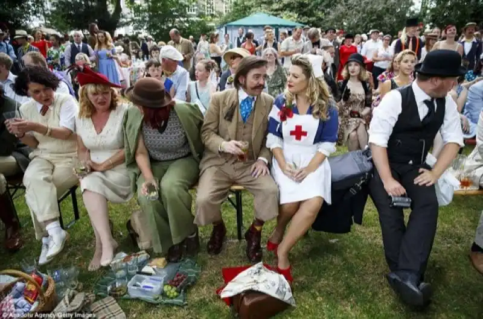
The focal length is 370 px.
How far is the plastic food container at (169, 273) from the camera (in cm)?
284.4
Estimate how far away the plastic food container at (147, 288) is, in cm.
263.3
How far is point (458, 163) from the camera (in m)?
3.250
